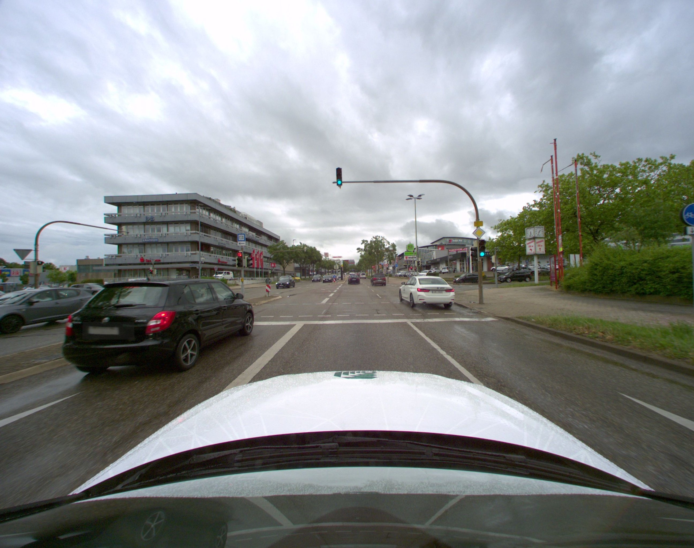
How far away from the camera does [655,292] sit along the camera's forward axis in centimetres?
988

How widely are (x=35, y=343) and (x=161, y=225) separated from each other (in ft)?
177

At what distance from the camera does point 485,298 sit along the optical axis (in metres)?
13.5

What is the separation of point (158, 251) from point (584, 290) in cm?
6231

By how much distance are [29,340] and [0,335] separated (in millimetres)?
2731

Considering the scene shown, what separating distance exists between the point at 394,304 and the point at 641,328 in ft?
27.3

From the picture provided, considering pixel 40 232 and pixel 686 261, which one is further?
pixel 40 232

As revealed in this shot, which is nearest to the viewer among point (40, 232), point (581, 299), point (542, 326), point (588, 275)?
point (542, 326)

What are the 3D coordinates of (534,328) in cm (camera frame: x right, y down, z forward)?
(497, 150, 705)

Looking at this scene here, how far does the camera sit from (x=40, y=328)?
9082mm

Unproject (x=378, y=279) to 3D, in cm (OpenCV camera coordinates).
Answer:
(324, 88, 3144)

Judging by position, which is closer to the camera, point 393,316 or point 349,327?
point 349,327

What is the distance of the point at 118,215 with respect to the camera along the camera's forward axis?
5056 cm

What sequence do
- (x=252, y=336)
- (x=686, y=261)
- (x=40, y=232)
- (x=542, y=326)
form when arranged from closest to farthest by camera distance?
(x=252, y=336) < (x=542, y=326) < (x=686, y=261) < (x=40, y=232)

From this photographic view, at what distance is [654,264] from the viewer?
388 inches

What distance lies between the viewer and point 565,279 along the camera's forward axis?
14.6 meters

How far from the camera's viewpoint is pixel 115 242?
49.2 m

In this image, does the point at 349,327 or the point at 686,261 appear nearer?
the point at 349,327

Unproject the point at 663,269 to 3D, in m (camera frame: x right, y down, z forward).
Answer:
(11.44, -0.11, 9.52)

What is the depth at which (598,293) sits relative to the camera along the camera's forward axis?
12.3 metres

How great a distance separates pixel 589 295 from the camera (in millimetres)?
12385

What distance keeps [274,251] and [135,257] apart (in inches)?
999

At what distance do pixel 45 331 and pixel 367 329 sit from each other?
1039 cm
